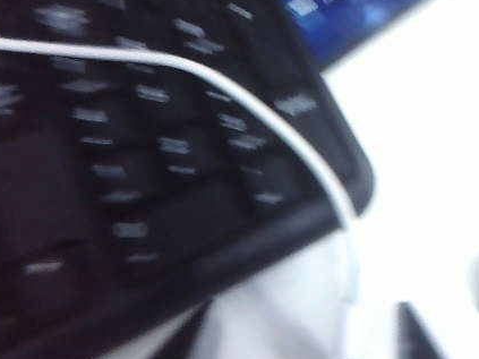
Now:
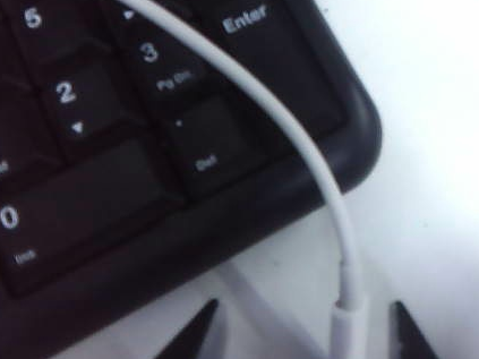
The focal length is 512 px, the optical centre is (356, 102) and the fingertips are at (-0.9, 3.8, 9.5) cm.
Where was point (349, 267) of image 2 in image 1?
[355, 273]
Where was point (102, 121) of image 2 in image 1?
[207, 168]
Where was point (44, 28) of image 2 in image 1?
[165, 103]
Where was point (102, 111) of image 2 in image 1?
[207, 161]
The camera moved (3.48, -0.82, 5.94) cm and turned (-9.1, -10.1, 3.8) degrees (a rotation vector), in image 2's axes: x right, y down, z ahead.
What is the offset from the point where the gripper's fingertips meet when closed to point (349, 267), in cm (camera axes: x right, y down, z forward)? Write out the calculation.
Same point in image 1: (355, 273)
Lens distortion: small
Corrected for the turn = (355, 273) rotated by (9.1, 10.1, -3.8) degrees = (453, 185)
Parallax in x = 453 - 349 = 104 px
Pixels from centre = 453 - 356 = 97 px
Depth = (focal length * move right - pixels from centre * move ahead) / parallax = (512 * 3.48 - 97 * 5.94) / 104 = (1781.76 - 576.18) / 104 = 1205.58 / 104 = 11.6 cm
Right of the camera = (x - centre x) * depth / focal length = (349 - 356) * 11.6 / 512 = -0.2 cm
Down from the camera = (y - centre y) * depth / focal length = (267 - 102) * 11.6 / 512 = 3.7 cm
From the fingertips = (right, down, depth) - fingertips = (-0.2, 3.7, 11.6) - (-0.9, 3.8, 9.5) = (0.7, -0.1, 2.1) cm
Between the fingers? no
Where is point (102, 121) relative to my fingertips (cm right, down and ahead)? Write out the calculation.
Same point in image 1: (207, 168)
Lens distortion: small
Corrected for the turn = (207, 168) rotated by (9.1, 10.1, -3.8) degrees = (304, 92)
Parallax in x = 304 - 102 = 202 px
Pixels from centre = 304 - 356 = -52 px
Depth = (focal length * move right - pixels from centre * move ahead) / parallax = (512 * 3.48 - (-52) * 5.94) / 202 = (1781.76 - (-308.88)) / 202 = 2090.64 / 202 = 10.3 cm
Right of the camera = (x - centre x) * depth / focal length = (102 - 356) * 10.3 / 512 = -5.1 cm
Down from the camera = (y - centre y) * depth / focal length = (121 - 102) * 10.3 / 512 = 0.4 cm
From the fingertips = (right, down, depth) - fingertips = (-5.1, 0.4, 10.3) - (-0.9, 3.8, 9.5) = (-4.2, -3.4, 0.8) cm
Between the fingers? no
